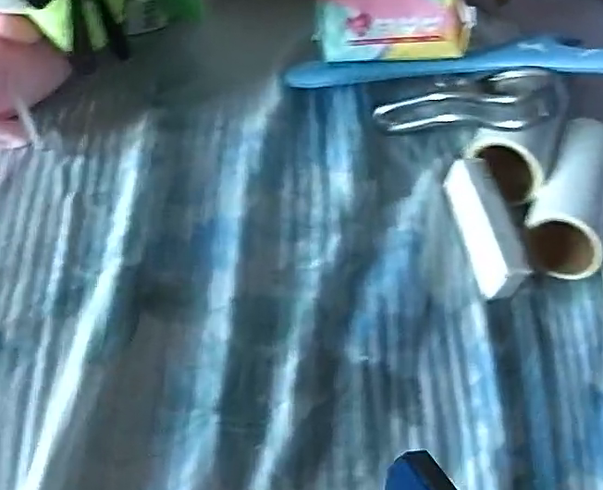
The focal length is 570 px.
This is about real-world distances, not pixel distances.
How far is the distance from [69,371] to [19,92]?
0.462 feet

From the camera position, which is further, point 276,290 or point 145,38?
point 145,38

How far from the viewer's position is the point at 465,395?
0.814 feet

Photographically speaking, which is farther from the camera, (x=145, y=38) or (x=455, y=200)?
(x=145, y=38)

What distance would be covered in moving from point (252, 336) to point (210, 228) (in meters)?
0.06

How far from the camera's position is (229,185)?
293 mm

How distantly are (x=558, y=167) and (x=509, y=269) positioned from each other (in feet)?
0.24

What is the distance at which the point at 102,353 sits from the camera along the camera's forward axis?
230 millimetres

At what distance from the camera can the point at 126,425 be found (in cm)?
21.4

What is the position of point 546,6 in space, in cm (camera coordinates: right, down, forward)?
(24.9, -23.1, 48.9)

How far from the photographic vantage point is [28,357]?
222 mm

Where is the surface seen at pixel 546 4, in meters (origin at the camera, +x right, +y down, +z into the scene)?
(0.251, -0.236, 0.493)

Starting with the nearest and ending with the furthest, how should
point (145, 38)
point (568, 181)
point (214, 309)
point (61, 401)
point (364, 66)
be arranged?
point (61, 401), point (214, 309), point (568, 181), point (364, 66), point (145, 38)

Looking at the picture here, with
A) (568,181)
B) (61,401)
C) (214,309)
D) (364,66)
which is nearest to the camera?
(61,401)

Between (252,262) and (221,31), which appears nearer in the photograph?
(252,262)

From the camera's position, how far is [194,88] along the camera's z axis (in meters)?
0.34

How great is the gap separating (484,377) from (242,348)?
114 mm

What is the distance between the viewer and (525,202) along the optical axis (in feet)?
1.01

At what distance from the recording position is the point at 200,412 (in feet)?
0.73

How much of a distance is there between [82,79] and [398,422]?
0.879ft

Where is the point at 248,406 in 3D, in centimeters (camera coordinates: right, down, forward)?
(-2.1, 6.6, 22.9)

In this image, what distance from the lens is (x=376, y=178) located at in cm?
31.3

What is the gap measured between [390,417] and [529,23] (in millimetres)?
389
